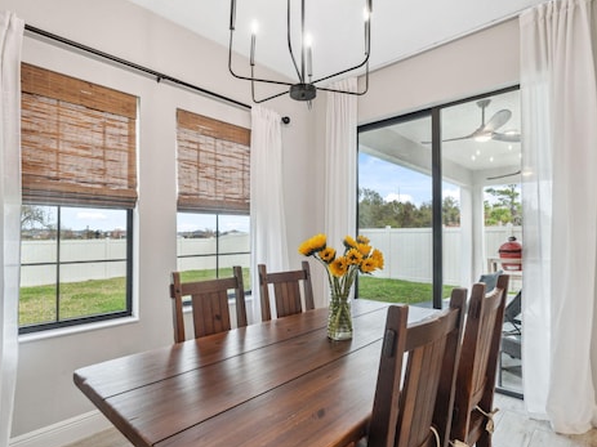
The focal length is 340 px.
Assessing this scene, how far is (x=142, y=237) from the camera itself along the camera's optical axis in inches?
94.4

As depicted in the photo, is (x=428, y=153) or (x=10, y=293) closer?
(x=10, y=293)

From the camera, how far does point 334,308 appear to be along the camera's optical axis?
166cm

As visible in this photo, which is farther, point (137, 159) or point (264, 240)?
point (264, 240)

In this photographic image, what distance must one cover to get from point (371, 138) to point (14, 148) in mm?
2992

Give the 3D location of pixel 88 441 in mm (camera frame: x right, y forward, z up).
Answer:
(-1284, 2050, -1335)

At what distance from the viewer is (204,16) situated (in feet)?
8.41

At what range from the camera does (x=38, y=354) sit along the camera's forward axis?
1.92 meters

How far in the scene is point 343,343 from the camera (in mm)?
1599

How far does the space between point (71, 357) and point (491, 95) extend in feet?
11.7

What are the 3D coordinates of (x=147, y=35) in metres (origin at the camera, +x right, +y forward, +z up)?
(-1.08, 2.49, 1.35)

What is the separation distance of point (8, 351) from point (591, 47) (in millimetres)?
3835

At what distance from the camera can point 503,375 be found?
9.36 ft

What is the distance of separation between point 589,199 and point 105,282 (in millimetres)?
3208

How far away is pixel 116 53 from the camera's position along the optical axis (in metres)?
2.33

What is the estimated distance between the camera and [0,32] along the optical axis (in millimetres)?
1779

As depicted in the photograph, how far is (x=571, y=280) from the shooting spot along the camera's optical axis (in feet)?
7.13

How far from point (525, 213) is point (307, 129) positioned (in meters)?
2.23

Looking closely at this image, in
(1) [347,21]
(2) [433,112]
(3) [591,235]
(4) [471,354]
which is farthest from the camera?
(2) [433,112]

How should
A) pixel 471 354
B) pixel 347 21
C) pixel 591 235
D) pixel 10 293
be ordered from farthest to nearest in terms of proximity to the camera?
pixel 347 21 > pixel 591 235 > pixel 10 293 > pixel 471 354

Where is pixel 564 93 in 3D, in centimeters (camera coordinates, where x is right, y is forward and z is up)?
(174, 226, 85)

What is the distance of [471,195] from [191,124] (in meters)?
2.48

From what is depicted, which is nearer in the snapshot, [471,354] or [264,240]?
[471,354]
